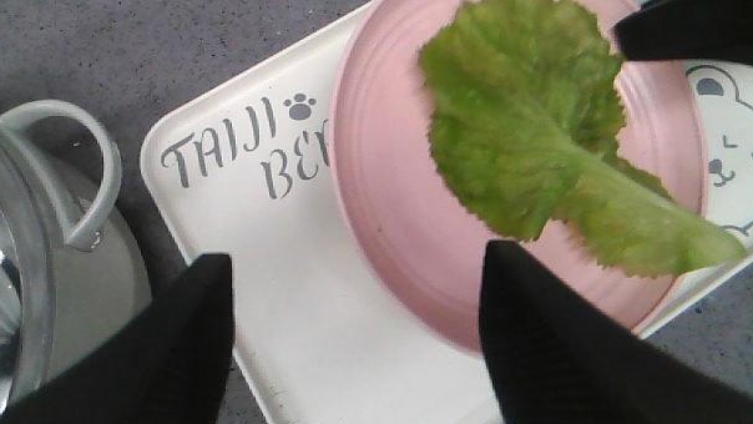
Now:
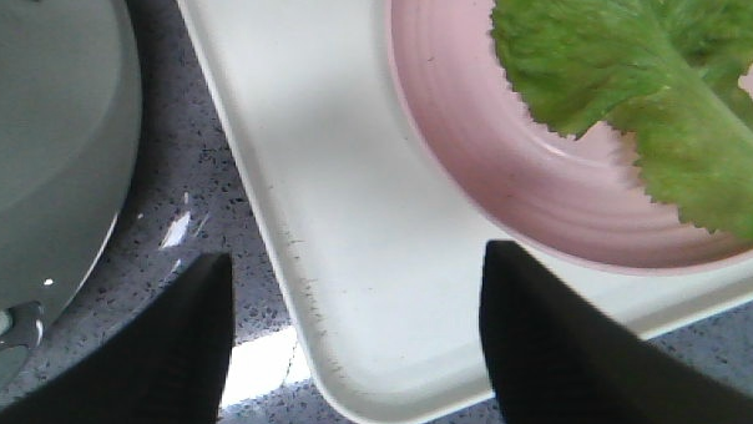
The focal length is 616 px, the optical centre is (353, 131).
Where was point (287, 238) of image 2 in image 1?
[271, 392]
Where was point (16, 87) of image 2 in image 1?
[84, 307]
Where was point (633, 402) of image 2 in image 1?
on the gripper
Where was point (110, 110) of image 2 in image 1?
[134, 316]
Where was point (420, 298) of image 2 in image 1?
[379, 417]
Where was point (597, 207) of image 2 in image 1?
hidden
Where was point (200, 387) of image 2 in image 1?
on the gripper
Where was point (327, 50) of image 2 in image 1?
[280, 243]
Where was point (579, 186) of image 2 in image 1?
hidden
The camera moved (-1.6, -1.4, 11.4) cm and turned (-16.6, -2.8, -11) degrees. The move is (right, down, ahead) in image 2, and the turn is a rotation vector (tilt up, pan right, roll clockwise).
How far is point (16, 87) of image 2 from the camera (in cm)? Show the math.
In image 1: (84, 307)
Lens distortion: small
With the camera's turn undone = (84, 307) rotated by (16.6, 2.8, 11) degrees = (115, 75)
Parallax in x = 115 - 16 = 99 px
Pixels from centre = 115 - 353 = -238 px
Depth = (focal length * move right - pixels from centre * move ahead) / parallax = (616 * (-1.6) - (-238) * 11.4) / 99 = (-985.6 - (-2713.2)) / 99 = 1727.6 / 99 = 17.5 cm
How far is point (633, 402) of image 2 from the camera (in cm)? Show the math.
In image 1: it moves with the camera, so can't triangulate
Depth: about 6.7 cm
